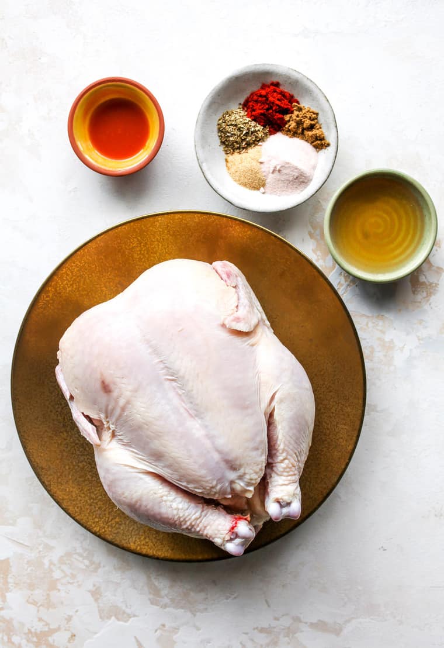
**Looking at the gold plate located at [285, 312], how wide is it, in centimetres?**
~29.8 centimetres.

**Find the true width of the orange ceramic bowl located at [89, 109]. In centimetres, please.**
~8.6 centimetres.

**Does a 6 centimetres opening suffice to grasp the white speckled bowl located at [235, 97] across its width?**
No.

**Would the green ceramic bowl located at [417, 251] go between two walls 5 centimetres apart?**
No.

